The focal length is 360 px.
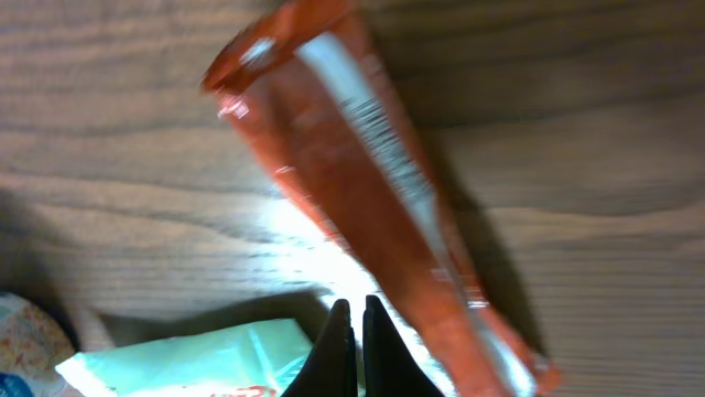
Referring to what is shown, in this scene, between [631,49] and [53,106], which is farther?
[53,106]

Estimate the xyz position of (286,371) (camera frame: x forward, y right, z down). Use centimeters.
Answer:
(13.3, -2.3, 6.5)

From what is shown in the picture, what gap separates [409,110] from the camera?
4.66 inches

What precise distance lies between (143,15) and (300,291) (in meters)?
0.116

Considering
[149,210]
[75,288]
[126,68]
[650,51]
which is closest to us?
[650,51]

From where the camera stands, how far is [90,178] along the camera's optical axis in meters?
0.145

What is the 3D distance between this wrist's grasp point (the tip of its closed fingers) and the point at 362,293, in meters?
0.053

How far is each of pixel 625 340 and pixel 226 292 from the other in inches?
6.44

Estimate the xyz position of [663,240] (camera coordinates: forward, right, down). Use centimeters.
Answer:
(12.2, 10.9, 1.5)

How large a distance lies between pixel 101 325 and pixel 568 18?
0.231 m

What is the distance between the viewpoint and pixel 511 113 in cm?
11.4

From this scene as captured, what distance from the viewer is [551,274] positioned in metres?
0.132

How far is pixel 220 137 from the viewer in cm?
13.1

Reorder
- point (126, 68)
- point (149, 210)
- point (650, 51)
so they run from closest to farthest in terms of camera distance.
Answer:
point (650, 51), point (126, 68), point (149, 210)

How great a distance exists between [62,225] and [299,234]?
0.108 meters

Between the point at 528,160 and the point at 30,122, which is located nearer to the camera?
the point at 528,160

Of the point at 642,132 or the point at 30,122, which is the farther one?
the point at 30,122

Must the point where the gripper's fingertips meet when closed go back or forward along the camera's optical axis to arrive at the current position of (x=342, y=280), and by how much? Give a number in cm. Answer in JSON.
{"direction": "forward", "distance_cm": 5.2}

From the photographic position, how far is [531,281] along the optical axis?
0.442 feet

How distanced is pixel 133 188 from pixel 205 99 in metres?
0.051

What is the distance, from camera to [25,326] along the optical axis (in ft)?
0.534

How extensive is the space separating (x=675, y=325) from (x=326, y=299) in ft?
0.437

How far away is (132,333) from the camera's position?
0.175 m

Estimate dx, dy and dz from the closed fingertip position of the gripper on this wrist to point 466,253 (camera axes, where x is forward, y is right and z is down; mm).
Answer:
(39, 44, -14)

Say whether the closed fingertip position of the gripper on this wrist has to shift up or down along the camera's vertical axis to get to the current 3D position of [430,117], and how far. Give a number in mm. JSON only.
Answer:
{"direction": "up", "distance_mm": 61}

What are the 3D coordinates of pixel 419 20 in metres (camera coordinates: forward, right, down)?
(0.109, 0.021, -0.054)

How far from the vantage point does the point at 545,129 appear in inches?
4.52
